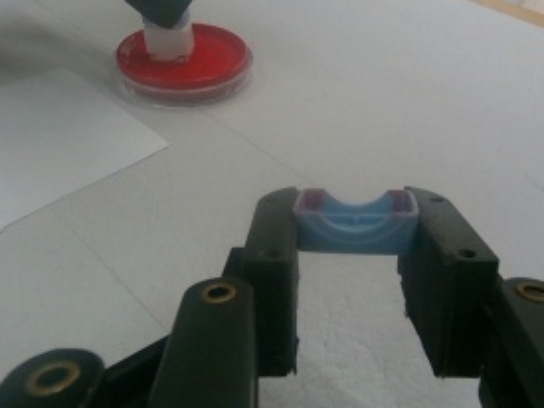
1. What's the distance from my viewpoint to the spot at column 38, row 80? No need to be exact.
10 in
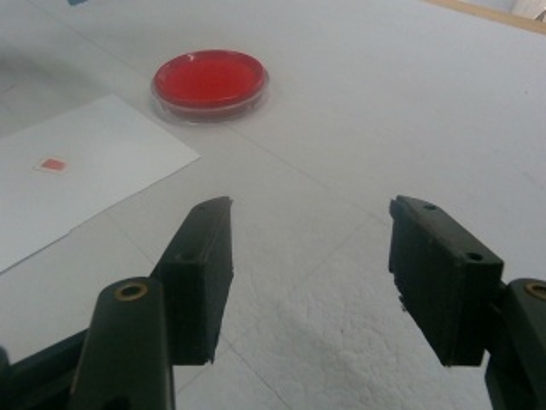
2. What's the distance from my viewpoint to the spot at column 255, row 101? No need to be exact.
10 in
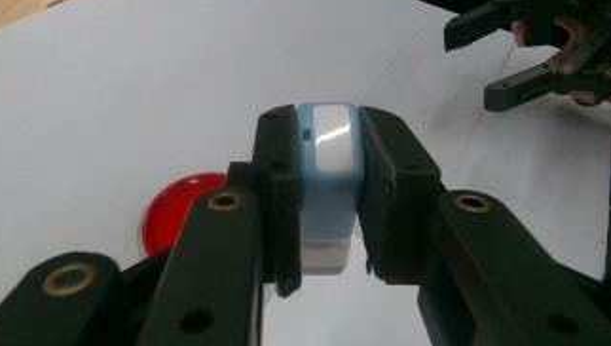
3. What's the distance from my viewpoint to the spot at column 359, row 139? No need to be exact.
4 in
